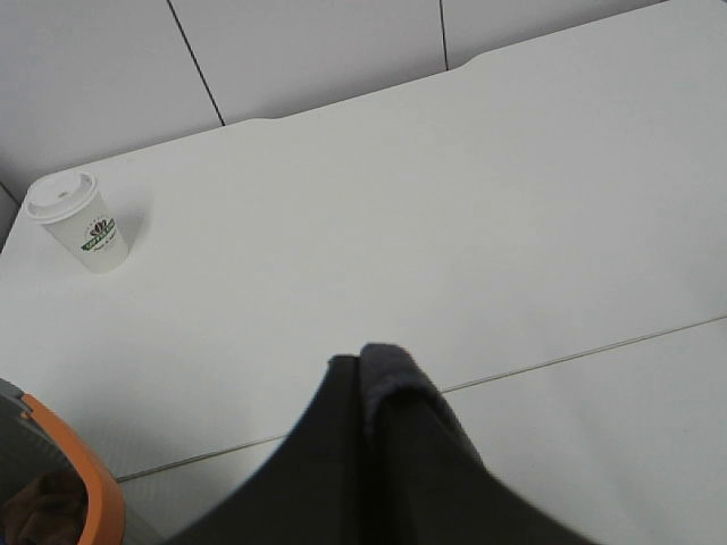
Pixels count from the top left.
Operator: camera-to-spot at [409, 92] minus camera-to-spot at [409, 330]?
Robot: About 34.0 cm.
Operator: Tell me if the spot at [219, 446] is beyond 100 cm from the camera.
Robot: nope
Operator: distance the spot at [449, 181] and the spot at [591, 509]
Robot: Around 43.4 cm, point to point.
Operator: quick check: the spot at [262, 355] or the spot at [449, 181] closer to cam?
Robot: The spot at [262, 355], by the look of it.
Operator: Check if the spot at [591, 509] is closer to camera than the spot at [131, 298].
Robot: yep
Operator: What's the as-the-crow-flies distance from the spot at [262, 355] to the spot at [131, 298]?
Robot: roughly 22.4 cm
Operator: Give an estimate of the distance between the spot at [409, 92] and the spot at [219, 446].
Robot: approx 63.5 cm
